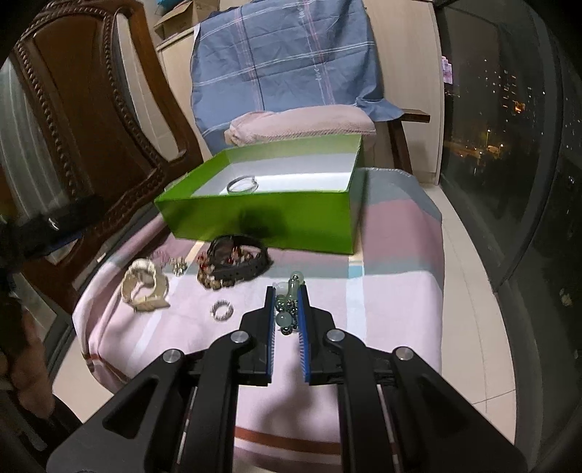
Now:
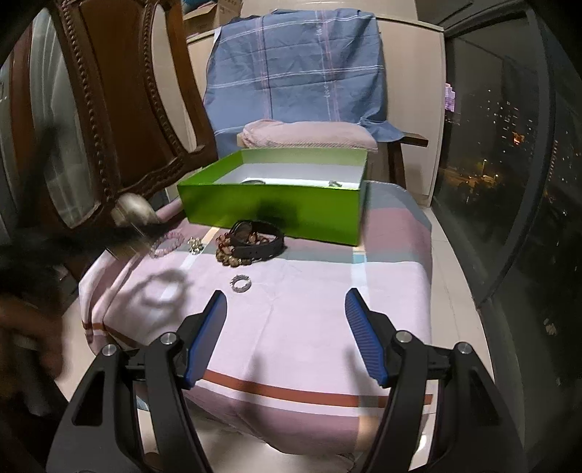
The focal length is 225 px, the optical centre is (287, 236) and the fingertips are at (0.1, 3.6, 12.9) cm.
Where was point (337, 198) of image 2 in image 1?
[325, 202]
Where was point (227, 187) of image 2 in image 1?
[206, 199]
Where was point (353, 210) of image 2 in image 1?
[344, 214]
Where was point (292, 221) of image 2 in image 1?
[280, 230]
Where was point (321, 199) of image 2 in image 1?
[307, 204]
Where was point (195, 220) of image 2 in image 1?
[180, 234]
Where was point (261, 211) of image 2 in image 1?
[246, 222]
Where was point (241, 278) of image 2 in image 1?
[222, 304]
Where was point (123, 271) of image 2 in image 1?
[112, 299]
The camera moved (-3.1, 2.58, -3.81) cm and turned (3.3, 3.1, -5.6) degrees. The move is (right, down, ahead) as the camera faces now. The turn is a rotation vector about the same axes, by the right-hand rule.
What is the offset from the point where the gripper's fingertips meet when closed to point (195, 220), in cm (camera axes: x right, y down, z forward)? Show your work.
In image 1: (180, 234)
Lens distortion: too large to triangulate
Depth: about 34.3 cm
Right of the camera: about -15.1 cm
Down from the camera: about -2.6 cm
Offset = (right, down, depth) - fingertips = (-15.1, -2.6, 34.3) - (0.1, 3.6, 12.9) = (-15.2, -6.2, 21.4) cm
Is that point where the fingertips would close? no
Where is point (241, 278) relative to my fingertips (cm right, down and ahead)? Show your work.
In image 1: (222, 304)
Lens distortion: too large to triangulate
Depth: about 23.6 cm
Right of the camera: about -5.0 cm
Down from the camera: about 4.5 cm
Offset = (right, down, depth) - fingertips = (-5.0, 4.5, 23.6) - (0.1, 3.6, 12.9) = (-5.1, 0.9, 10.7) cm
Is that point where the fingertips would close? no
